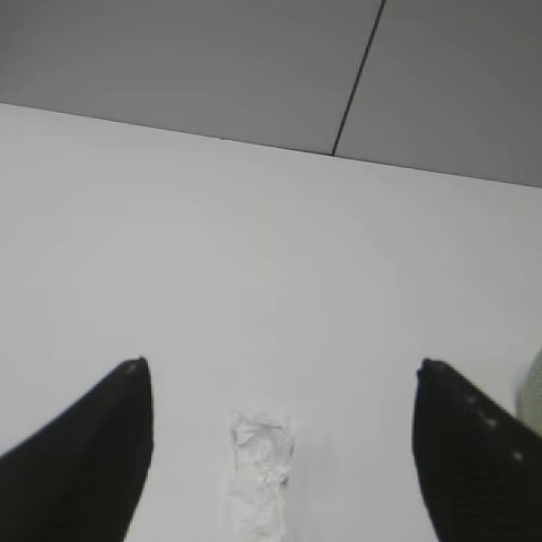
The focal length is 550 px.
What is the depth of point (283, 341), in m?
0.445
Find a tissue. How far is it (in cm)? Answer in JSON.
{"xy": [261, 468], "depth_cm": 35.3}
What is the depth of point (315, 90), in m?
0.558
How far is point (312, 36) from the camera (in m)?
0.515
